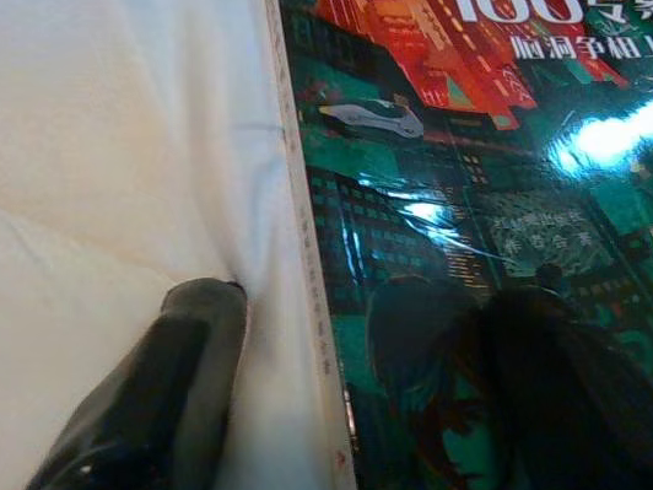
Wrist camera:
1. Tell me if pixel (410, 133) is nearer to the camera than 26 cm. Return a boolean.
true
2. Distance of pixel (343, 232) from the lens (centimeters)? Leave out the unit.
10.3
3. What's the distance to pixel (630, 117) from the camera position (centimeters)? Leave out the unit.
13.2
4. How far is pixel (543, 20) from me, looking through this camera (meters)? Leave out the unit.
0.143
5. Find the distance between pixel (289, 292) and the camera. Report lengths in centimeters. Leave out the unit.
10.3
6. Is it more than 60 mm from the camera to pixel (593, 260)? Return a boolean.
true
